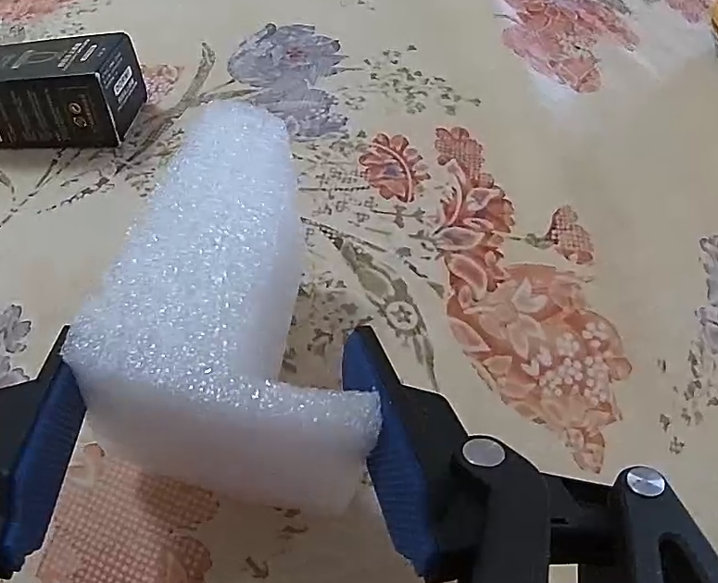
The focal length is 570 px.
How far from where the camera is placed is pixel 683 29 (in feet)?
1.024

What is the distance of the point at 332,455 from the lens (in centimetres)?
9.9

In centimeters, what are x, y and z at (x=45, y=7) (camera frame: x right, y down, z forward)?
(-22.2, -20.6, 33.2)

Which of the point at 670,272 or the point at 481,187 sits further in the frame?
the point at 481,187

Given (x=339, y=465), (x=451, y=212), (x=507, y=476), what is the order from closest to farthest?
(x=507, y=476), (x=339, y=465), (x=451, y=212)

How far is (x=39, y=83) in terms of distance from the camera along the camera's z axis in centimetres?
20.0

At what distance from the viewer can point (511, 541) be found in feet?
0.220

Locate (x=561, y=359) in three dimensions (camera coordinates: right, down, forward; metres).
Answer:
(0.063, 0.022, 0.167)

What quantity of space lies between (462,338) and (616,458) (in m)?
0.061

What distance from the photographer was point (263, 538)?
0.437 feet

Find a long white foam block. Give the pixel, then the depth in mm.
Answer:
(203, 292), 108 mm

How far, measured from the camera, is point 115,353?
9.5cm

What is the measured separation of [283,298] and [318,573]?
69 mm

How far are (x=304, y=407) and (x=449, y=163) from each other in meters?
0.149

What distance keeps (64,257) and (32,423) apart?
0.425ft

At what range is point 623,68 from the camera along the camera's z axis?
27.4 cm

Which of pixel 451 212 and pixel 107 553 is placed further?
pixel 451 212

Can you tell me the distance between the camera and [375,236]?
19.7 cm
